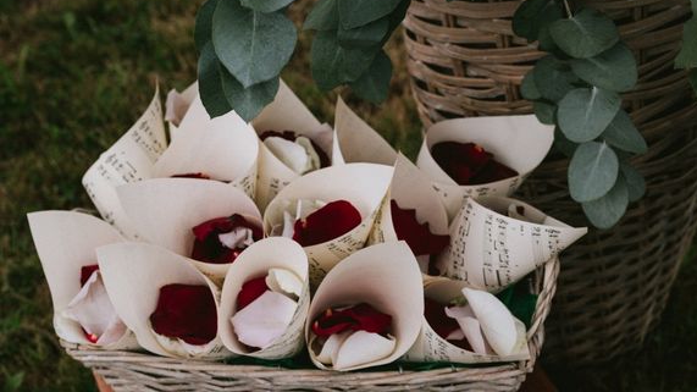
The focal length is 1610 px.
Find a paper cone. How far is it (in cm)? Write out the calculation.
Position in the image: (126, 165)
Endpoints: (100, 215), (159, 89)
Span in the image = √((159 - 100)² + (215 - 89)²) = 139 px
Real span ≈ 10.0 cm
Distance from the camera = focal length · real span / span in the image = 1610 · 10.0 / 139 = 115.8 cm
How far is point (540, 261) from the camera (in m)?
1.078
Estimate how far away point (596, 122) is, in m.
0.970
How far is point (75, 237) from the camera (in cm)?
111.2
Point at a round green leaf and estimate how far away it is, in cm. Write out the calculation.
Position in the image: (252, 40)
Endpoints: (215, 11), (283, 66)
Span in the image = √((283 - 215)² + (66 - 11)²) = 87 px
Real span ≈ 4.8 cm
Distance from the camera = focal length · real span / span in the image = 1610 · 4.8 / 87 = 88.8 cm
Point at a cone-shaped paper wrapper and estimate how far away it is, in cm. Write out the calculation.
Position in the image: (183, 213)
Endpoints: (120, 202), (261, 222)
Span in the image = √((261 - 120)² + (222 - 202)²) = 142 px
Real span ≈ 9.8 cm
Distance from the camera = focal length · real span / span in the image = 1610 · 9.8 / 142 = 111.1 cm
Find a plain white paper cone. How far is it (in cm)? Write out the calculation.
Position in the image: (68, 261)
Endpoints: (60, 211), (87, 344)
Span in the image = √((87 - 60)² + (344 - 211)²) = 136 px
Real span ≈ 9.4 cm
Distance from the camera = focal length · real span / span in the image = 1610 · 9.4 / 136 = 111.3 cm
